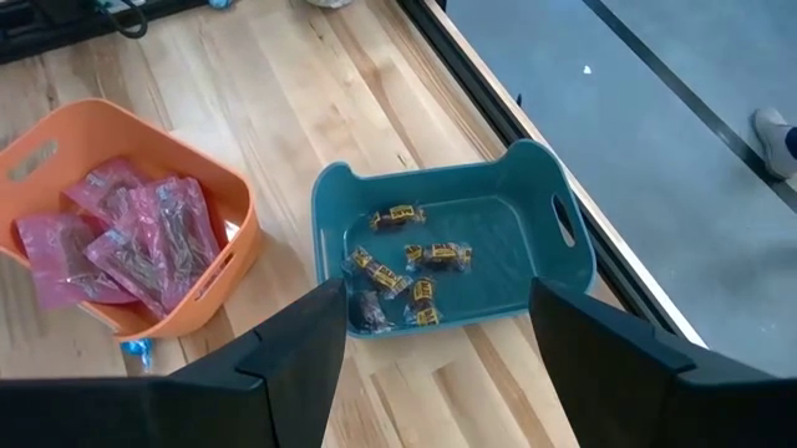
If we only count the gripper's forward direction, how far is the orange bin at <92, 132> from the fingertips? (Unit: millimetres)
268 millimetres
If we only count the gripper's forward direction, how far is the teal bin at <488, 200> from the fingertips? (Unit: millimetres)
287 millimetres
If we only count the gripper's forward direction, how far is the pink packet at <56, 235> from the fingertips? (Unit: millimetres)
216 millimetres
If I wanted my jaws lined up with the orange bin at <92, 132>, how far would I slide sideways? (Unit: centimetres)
left: 29 centimetres
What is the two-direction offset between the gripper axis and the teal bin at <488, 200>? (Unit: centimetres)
right: 7 centimetres and down: 6 centimetres
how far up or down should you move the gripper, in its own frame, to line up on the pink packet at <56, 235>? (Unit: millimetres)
down: 72 millimetres
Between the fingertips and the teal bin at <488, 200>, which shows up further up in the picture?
the teal bin at <488, 200>
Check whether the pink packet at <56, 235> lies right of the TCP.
no
